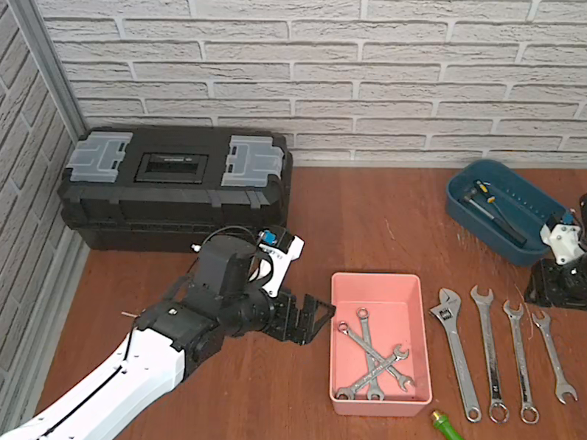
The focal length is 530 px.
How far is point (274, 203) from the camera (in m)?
0.946
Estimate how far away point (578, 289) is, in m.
0.740
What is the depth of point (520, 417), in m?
0.868
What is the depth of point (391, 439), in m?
0.850
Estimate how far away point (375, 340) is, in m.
0.954
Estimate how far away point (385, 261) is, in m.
1.075
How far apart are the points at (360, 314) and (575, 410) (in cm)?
38.8
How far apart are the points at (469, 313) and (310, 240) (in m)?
0.343
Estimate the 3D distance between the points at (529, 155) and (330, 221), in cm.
51.4
